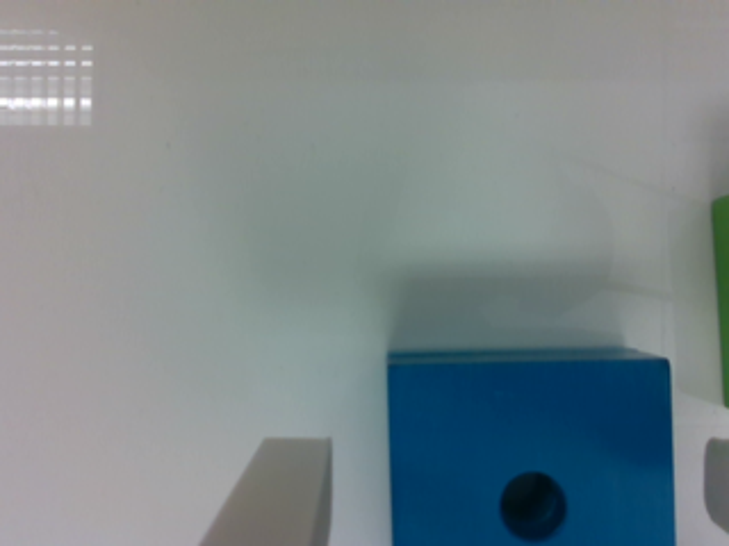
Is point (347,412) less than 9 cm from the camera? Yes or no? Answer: no
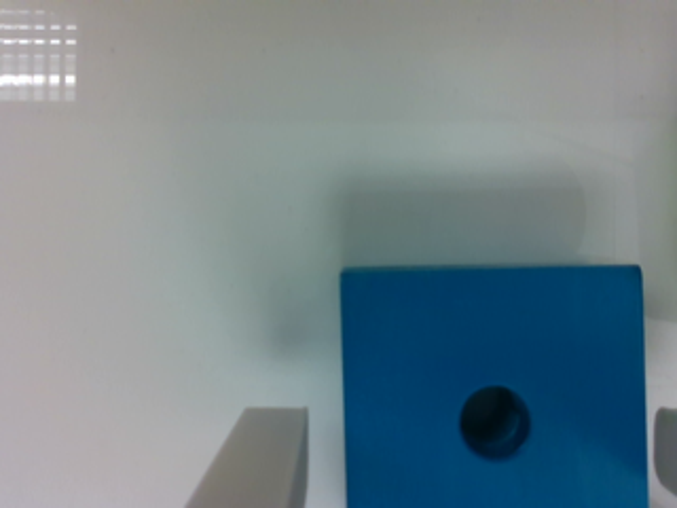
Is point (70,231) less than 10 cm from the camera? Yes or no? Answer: no
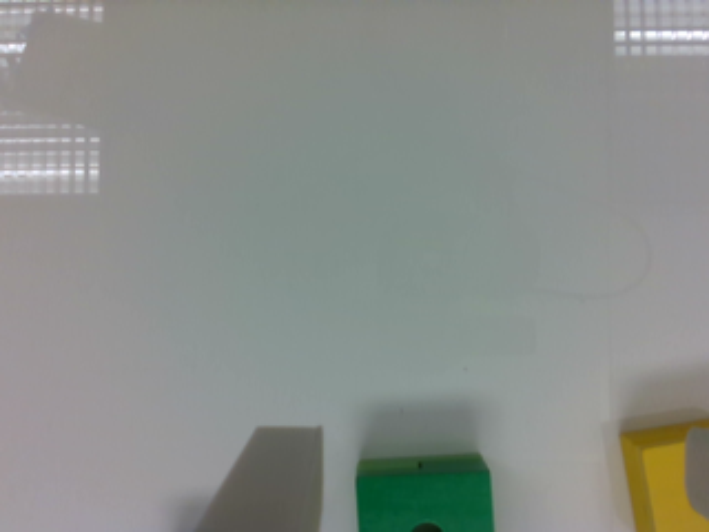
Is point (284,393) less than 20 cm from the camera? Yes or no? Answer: no
